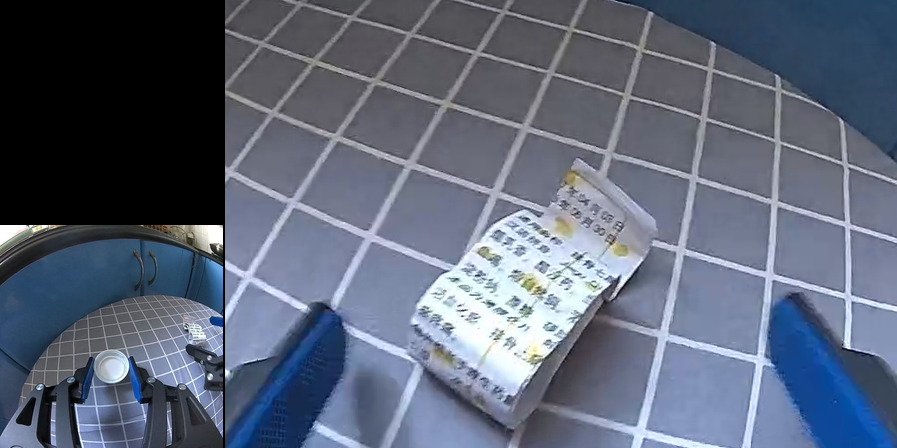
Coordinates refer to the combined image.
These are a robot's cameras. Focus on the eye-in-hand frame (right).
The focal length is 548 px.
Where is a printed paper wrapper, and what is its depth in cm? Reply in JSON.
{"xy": [531, 302], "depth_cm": 11.3}
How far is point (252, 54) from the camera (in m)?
0.181
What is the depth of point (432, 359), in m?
0.112
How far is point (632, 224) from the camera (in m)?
0.139
